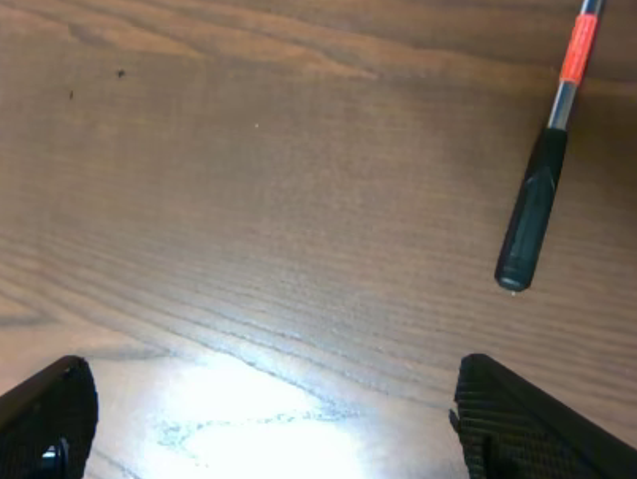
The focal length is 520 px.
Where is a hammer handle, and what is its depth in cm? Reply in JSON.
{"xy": [536, 194], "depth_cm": 25.0}
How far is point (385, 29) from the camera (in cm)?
28.9
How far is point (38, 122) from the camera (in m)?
0.345
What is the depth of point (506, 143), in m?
0.265
